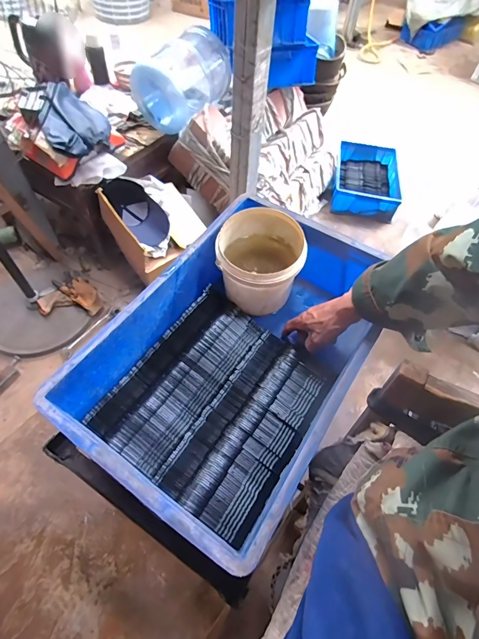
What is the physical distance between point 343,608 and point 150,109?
1.709 metres

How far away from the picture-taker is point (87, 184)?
1.301m

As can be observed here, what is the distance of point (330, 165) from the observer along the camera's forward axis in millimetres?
2003

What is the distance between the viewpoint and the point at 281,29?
1435mm

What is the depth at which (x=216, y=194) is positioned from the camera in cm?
164.4

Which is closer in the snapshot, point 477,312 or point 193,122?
point 477,312

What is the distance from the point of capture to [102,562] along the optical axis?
1.027 meters

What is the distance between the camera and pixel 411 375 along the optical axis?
399 millimetres

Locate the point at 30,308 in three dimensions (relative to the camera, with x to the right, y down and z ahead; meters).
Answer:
(-0.855, -0.044, 1.429)

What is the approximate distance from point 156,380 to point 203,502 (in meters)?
0.211

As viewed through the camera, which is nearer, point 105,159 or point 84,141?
point 84,141

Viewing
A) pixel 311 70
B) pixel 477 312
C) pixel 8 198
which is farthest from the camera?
pixel 311 70

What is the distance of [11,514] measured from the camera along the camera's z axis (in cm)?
105.9

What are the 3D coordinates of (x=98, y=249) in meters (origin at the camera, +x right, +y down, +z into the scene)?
(-0.647, -0.322, 1.604)

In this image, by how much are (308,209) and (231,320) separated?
143.0 cm

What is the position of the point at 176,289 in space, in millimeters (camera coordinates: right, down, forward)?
(-111, -52, 617)

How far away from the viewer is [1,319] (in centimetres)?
141.2

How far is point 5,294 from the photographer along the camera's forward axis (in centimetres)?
144.2

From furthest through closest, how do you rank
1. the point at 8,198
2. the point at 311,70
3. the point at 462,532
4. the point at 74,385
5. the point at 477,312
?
the point at 311,70
the point at 8,198
the point at 74,385
the point at 477,312
the point at 462,532

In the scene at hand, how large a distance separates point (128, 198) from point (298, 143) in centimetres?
90.4

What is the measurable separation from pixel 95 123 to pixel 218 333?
1064mm

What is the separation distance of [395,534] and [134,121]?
1.765 m

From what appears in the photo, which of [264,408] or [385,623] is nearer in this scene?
[385,623]
